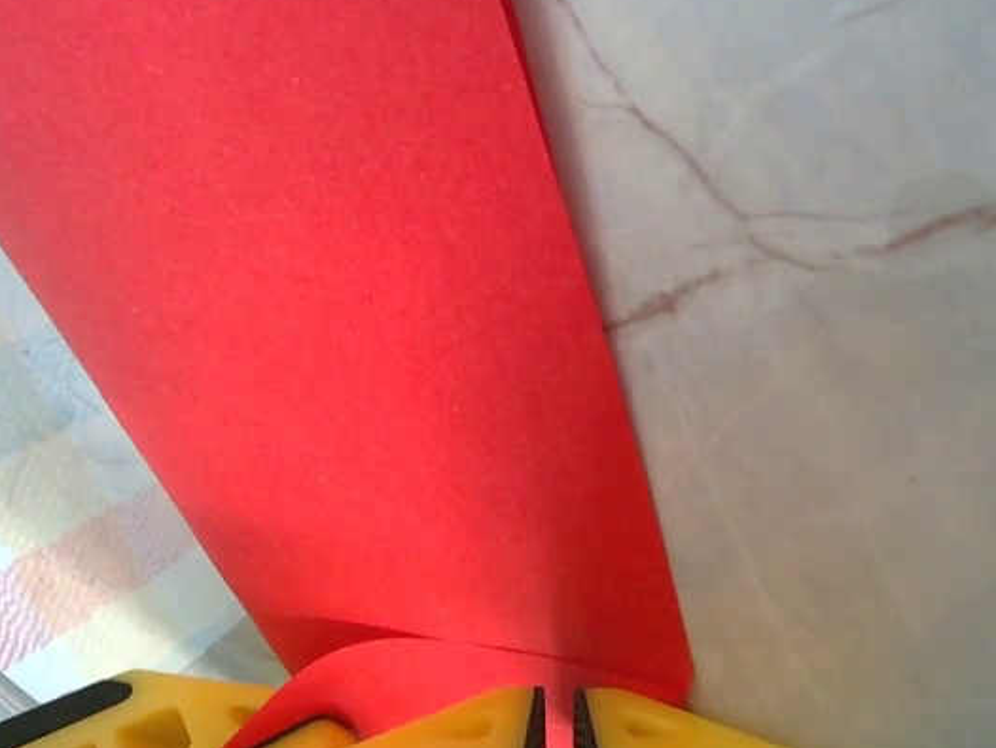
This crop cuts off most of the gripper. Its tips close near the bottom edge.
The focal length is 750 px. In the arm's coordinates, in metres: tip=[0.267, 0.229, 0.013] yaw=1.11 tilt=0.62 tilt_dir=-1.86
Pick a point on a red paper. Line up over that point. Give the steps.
Red paper: pixel (277, 203)
Going straight down, the gripper lands at: (572, 708)
Offset right in the picture ≈ -0.034 m
Offset up in the picture ≈ 0.059 m
Picture right, in the arm's axes = (cos(yaw), sin(yaw)) = (cos(1.11), sin(1.11)) = (0.445, 0.896)
Picture up, in the arm's axes = (-sin(yaw), cos(yaw)) = (-0.896, 0.445)
Move = offset right · picture right + offset up · picture up = -0.034 · (0.445, 0.896) + 0.059 · (-0.896, 0.445) = (-0.068, -0.004) m
New position = tip + move = (0.267, 0.229) + (-0.068, -0.004) = (0.199, 0.225) m
Distance to move = √((-0.068)² + (-0.004)²) = 0.068 m
Lined up before the move (within 0.02 m)? 0.068 ≥ 0.02, so no
